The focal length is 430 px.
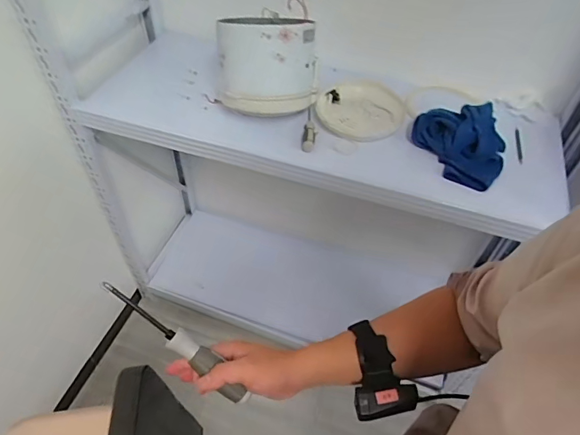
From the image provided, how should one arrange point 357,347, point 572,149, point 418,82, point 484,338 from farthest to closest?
point 418,82 → point 572,149 → point 357,347 → point 484,338

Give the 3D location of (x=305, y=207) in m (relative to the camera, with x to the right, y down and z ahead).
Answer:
(0.069, -0.043, 1.866)

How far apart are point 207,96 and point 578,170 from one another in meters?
0.997

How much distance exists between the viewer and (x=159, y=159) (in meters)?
1.671

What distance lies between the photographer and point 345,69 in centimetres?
122.2

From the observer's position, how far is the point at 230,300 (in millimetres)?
2072

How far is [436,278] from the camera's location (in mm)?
2114

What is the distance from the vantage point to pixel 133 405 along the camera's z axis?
1.615ft

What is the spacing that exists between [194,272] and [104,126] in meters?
1.058

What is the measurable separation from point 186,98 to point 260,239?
98.6 cm

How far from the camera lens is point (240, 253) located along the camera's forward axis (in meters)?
2.021

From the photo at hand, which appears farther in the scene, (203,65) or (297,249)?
(297,249)

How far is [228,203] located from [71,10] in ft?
3.158

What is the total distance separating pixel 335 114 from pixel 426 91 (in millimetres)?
254

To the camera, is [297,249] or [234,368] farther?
[297,249]

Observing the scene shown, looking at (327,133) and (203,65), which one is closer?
(327,133)

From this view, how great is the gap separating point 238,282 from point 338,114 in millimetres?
1243

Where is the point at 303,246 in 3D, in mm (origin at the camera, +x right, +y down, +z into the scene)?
(64, 137, 2014)

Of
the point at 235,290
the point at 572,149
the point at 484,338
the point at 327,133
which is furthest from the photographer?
the point at 235,290

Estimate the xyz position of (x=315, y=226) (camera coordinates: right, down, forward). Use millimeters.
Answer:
(115, 42, 1936)

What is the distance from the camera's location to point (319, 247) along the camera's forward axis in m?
2.011

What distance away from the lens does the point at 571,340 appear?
0.267 metres

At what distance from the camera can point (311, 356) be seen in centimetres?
50.5
